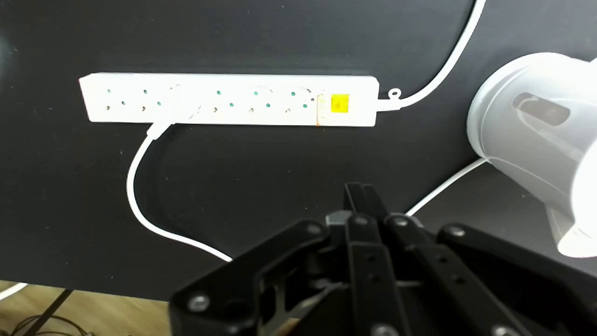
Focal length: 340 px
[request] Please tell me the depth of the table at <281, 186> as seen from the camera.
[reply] 18.0 in.
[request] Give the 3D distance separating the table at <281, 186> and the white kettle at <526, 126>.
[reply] 11.1 in.
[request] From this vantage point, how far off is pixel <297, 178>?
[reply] 17.8 in.
